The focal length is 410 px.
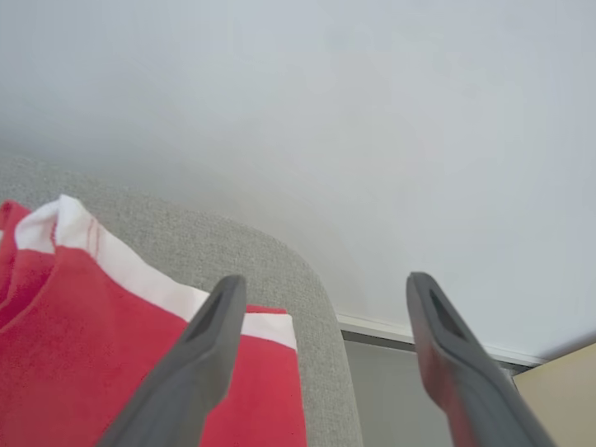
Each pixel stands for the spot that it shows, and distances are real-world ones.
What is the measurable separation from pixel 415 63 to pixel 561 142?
19.1 cm

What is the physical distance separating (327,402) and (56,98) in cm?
28.5

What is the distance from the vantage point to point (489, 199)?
425 millimetres

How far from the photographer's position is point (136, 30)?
0.285 meters

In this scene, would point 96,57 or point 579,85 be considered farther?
point 579,85

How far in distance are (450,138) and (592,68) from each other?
0.437ft

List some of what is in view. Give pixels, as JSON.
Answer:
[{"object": "garment", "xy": [17, 376]}]

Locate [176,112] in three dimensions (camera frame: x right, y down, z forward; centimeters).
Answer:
(-9.1, -8.3, 32.4)

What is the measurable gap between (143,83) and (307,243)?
0.735ft

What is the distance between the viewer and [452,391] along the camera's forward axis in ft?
0.234

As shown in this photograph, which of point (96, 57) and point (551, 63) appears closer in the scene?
point (96, 57)

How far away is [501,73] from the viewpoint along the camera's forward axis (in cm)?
33.0

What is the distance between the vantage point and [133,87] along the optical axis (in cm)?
30.9

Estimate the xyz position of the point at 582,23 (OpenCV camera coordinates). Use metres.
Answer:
(0.224, -0.159, 0.306)

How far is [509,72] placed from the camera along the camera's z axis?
0.331 meters

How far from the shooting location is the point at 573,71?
33.3 centimetres

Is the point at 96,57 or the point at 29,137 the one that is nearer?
the point at 96,57

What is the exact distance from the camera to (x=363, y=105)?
1.079 feet
